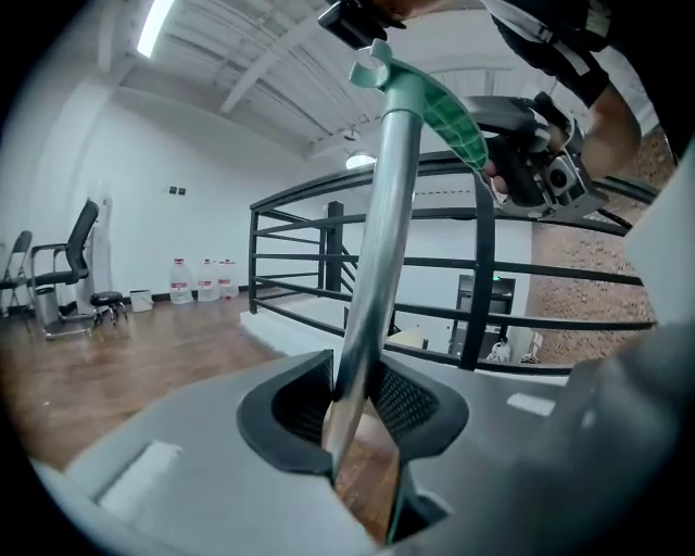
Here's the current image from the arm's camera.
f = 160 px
the spot at pixel (332, 204) ↔ the spot at pixel (449, 301) distance (m):
4.4
distance from the black metal railing at (478, 251) to the spot at pixel (218, 167) (m):
2.6
